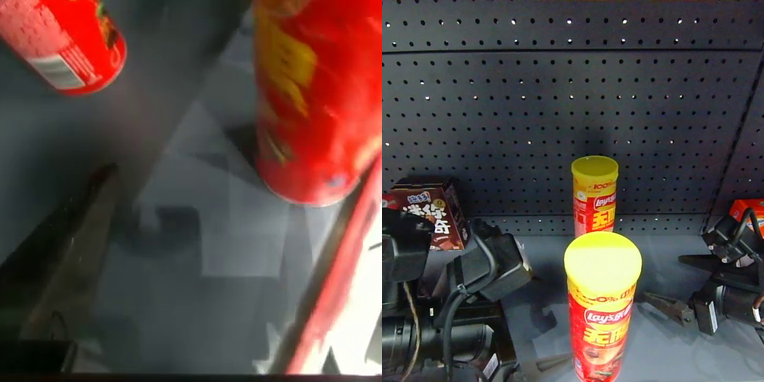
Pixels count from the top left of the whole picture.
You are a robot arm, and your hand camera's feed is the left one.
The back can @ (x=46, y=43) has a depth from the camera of 20.9 cm.
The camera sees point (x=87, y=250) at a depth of 10.0 cm.
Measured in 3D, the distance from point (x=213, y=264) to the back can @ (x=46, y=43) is 16.1 cm.
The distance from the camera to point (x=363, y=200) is 19.4 cm.
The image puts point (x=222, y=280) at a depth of 19.9 cm.
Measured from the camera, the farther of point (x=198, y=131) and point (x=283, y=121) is point (x=198, y=131).
